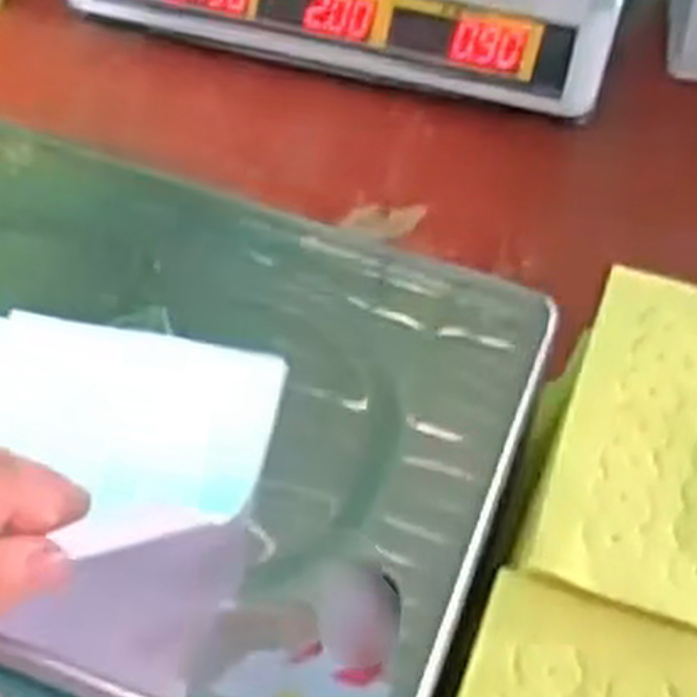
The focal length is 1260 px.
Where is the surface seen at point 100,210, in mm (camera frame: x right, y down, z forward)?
(-106, -59, 534)

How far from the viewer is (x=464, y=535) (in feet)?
1.496

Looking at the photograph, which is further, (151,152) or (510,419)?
(151,152)

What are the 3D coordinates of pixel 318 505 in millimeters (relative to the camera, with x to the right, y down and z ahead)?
(-11, 57, 461)

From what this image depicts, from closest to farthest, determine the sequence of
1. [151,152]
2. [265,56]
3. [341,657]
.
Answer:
[341,657], [151,152], [265,56]

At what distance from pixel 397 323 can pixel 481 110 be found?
0.281 metres

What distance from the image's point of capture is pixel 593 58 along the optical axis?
71.1cm

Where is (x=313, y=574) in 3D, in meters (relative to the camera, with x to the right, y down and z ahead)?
(-0.012, 0.079, 0.440)

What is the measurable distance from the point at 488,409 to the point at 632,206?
0.864 feet

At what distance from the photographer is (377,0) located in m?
0.715

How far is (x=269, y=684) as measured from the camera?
406mm

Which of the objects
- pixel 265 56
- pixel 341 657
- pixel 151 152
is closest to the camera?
pixel 341 657

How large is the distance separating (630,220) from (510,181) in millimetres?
69

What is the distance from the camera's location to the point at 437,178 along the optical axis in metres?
0.725

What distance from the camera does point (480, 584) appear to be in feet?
1.451

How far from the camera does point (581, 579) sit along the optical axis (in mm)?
446

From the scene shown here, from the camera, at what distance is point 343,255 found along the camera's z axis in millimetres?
541

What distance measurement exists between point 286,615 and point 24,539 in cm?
10.1

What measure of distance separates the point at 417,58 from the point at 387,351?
0.900 ft

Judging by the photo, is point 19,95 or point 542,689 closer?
point 542,689

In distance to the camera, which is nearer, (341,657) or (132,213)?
(341,657)

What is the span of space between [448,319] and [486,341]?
1.9 centimetres

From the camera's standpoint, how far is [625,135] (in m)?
0.752
